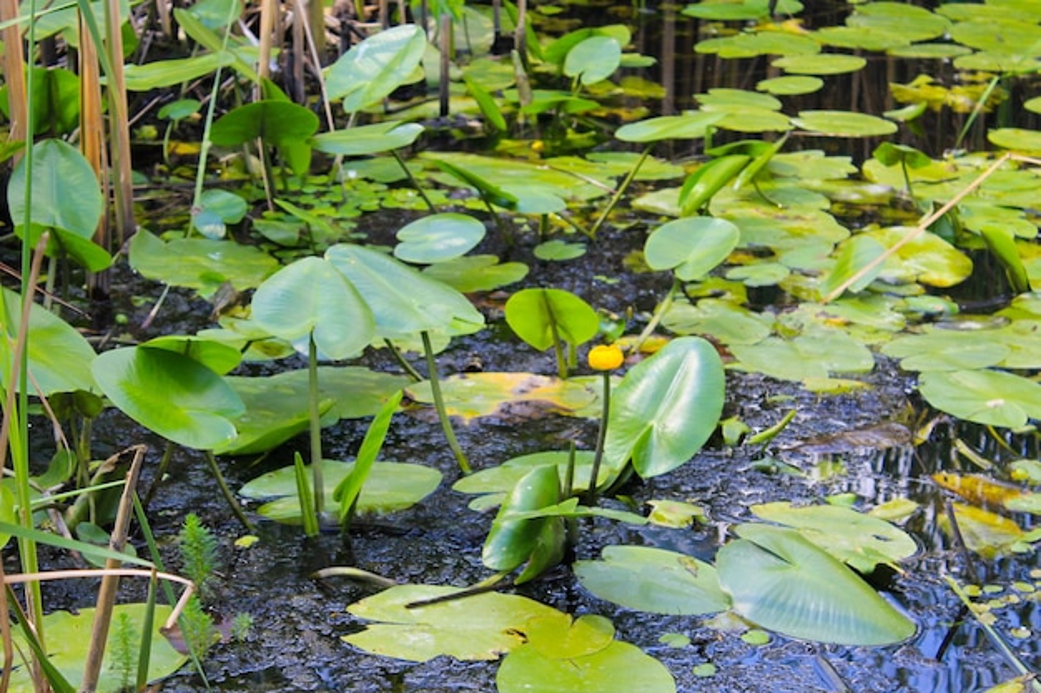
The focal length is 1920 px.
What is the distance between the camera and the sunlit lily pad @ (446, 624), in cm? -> 208.3 cm, roughly.
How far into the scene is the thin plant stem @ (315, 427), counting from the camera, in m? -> Maybe 2.256 m.
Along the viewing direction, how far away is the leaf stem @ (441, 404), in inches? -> That's 95.3 in.
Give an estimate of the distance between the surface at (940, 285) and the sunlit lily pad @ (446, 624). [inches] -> Somewhere around 50.9 in.
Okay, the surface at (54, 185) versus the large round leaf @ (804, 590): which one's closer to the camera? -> That's the large round leaf @ (804, 590).
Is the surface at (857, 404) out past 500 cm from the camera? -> No
